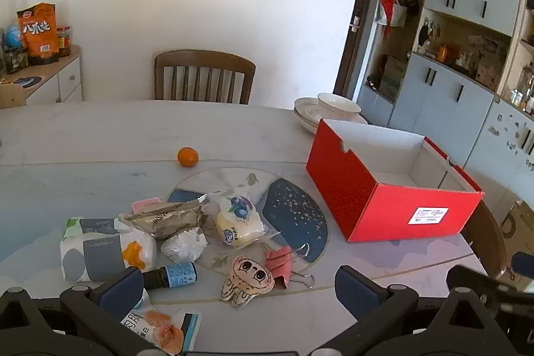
**Question:** If the right half of the photo were blacked out, could you still see the foil packet at (167, 215)? Answer in JSON.
**Answer:** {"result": "yes"}

**Question:** Which one, the cartoon plush at (248, 281) or the tissue pack at (99, 248), is not the rightmost of the two? Answer in JSON.
**Answer:** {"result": "the tissue pack"}

**Question:** If a label said the wrapped bun at (238, 222) is shorter than the open red box at (381, 194), would the label be inaccurate? Answer in JSON.
**Answer:** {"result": "no"}

**Question:** Suppose the blue label at (173, 275) and the orange at (187, 157) traded spots. Would the blue label at (173, 275) then be nearer the camera than the orange at (187, 157)? Answer in JSON.
**Answer:** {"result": "no"}

**Question:** Scanned at equal distance, which of the open red box at (381, 194) or the wrapped bun at (238, 222) would fill fewer pixels of a time-of-flight sensor's image? Answer in JSON.
**Answer:** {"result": "the wrapped bun"}

